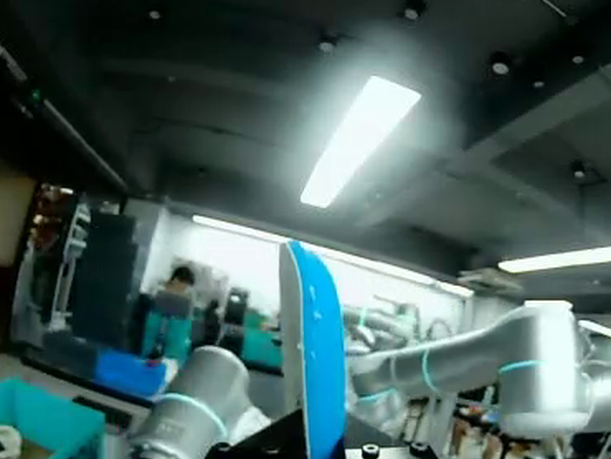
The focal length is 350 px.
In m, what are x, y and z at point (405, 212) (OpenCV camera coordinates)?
(1.197, -0.230, 4.109)

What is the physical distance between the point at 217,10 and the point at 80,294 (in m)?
2.041

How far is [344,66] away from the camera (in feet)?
7.722

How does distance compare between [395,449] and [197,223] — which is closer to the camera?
[395,449]

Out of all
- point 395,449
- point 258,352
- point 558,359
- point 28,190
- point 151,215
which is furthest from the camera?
point 151,215

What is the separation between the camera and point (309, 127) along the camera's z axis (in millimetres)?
3140

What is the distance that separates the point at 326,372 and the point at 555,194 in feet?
11.239

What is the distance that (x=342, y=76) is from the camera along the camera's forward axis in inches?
96.40

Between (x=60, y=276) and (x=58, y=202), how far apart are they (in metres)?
0.982

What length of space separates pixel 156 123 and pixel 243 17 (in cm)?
198.5

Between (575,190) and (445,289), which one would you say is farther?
(445,289)

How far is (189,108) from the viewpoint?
3233mm

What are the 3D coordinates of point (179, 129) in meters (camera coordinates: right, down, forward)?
(-1.402, -1.159, 3.645)

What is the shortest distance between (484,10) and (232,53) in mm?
1817

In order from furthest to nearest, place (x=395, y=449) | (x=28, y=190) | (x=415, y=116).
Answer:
(x=28, y=190) → (x=415, y=116) → (x=395, y=449)

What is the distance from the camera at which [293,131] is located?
10.690 feet

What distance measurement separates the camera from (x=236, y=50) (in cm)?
242.4

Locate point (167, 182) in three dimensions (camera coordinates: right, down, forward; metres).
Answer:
(-1.917, -0.710, 4.617)

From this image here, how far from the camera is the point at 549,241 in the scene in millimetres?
3460

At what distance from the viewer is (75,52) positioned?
93.49 inches

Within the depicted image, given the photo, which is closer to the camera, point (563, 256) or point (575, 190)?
point (575, 190)

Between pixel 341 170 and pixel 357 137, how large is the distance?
1.612 ft

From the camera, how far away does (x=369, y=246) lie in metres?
4.639
